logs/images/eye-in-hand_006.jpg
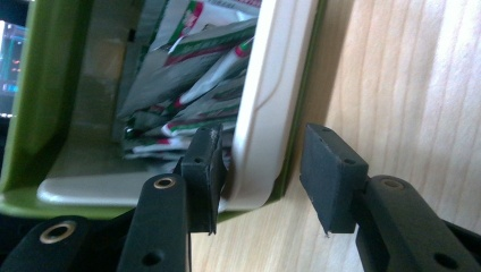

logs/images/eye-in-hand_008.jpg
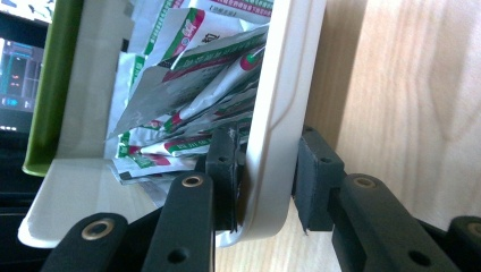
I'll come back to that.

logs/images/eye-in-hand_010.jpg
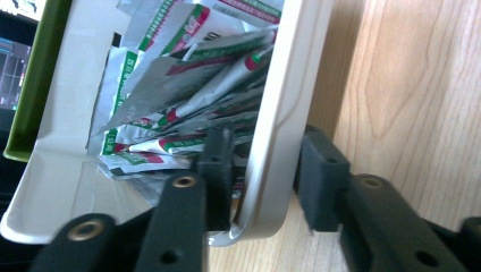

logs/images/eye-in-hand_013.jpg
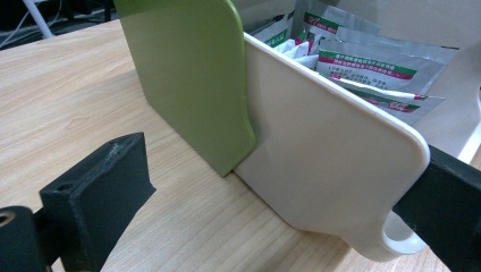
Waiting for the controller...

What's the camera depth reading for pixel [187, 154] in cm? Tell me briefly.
Looks like 20.3 centimetres.
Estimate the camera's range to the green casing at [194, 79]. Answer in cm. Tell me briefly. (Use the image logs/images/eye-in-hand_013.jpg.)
14.0 centimetres.
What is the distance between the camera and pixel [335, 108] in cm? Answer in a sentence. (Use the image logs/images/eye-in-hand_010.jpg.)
I'd estimate 12.5 centimetres.
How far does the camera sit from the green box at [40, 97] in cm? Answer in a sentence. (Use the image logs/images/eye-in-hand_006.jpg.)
The camera is 9.2 centimetres from the green box at [40, 97].
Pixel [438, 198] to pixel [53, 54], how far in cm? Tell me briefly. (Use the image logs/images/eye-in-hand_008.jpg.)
Close to 20.4 centimetres.
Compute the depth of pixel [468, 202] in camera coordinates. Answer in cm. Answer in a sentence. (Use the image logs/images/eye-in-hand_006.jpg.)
The depth is 8.2 centimetres.
